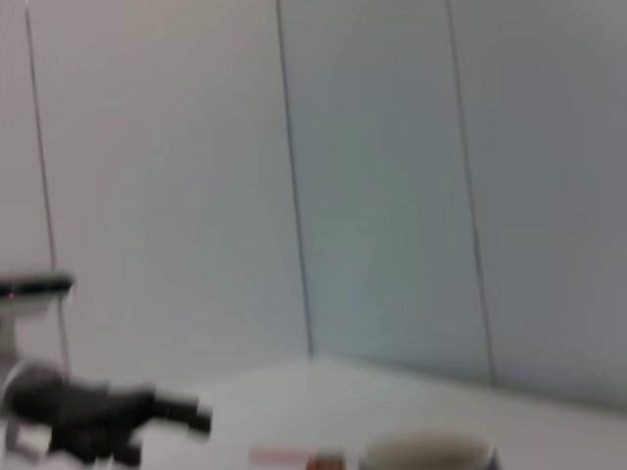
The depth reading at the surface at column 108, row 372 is 87.4 centimeters.
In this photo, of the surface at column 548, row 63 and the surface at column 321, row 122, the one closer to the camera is the surface at column 548, row 63.
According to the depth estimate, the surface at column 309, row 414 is 75.0 centimeters from the camera.
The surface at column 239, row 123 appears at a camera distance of 100.4 centimeters.
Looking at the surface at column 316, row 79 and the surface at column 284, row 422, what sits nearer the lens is the surface at column 284, row 422.
